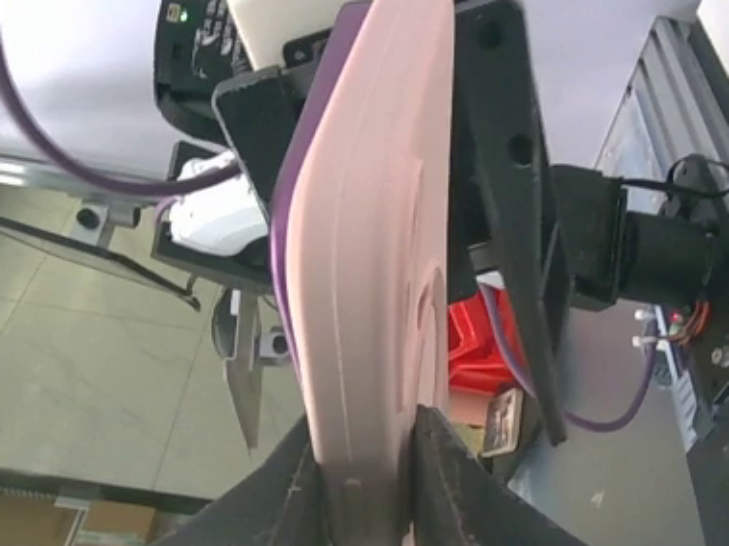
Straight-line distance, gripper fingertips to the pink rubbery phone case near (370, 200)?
about 67 millimeters

